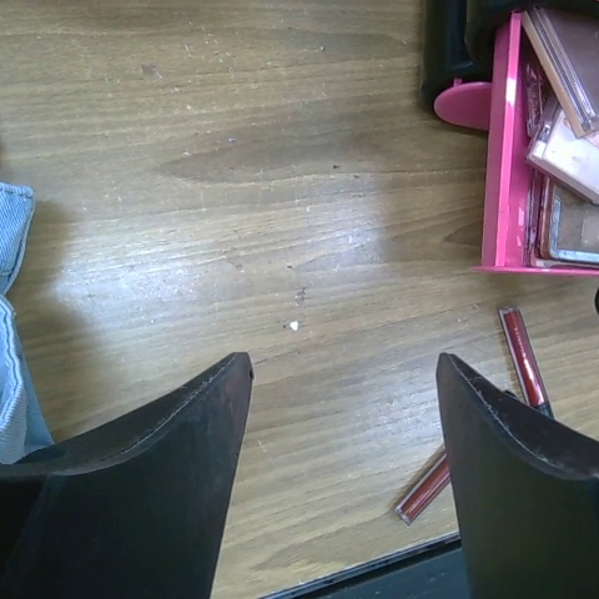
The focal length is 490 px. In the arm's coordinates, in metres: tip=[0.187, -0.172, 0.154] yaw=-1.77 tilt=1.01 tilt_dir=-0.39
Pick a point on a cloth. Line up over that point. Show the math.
Cloth: at (4, 427)
Going straight down, the gripper lands at: (283, 363)
Offset right in the image ~ -0.107 m
Offset up in the image ~ -0.021 m
Image right, in the arm's axes = (cos(yaw), sin(yaw)) = (cos(-1.77), sin(-1.77)) = (-0.198, -0.980)
Image up, in the arm's axes = (-sin(yaw), cos(yaw)) = (0.980, -0.198)
Move = offset right * image right + offset up * image up = -0.107 * (-0.198, -0.980) + (-0.021) * (0.980, -0.198) = (0.001, 0.109) m
Goal = tip + move = (0.187, -0.172) + (0.001, 0.109) = (0.188, -0.063) m
Distance to move = sqrt(0.001**2 + 0.109**2) = 0.109 m
Lined up before the move (within 0.02 m)? 0.109 >= 0.02, so no
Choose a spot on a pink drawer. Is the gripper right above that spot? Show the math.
Pink drawer: at (508, 175)
Going straight down, the gripper lands at: (283, 363)
Offset right in the image ~ 0.090 m
Offset up in the image ~ 0.085 m
Image right, in the arm's axes = (cos(yaw), sin(yaw)) = (cos(-1.77), sin(-1.77)) = (-0.198, -0.980)
Image up, in the arm's axes = (-sin(yaw), cos(yaw)) = (0.980, -0.198)
Move = offset right * image right + offset up * image up = 0.090 * (-0.198, -0.980) + 0.085 * (0.980, -0.198) = (0.065, -0.105) m
Goal = tip + move = (0.187, -0.172) + (0.065, -0.105) = (0.252, -0.277) m
Distance to move = sqrt(0.065**2 + (-0.105)**2) = 0.123 m
Lined up (within 0.02 m)? 0.123 >= 0.02, so no
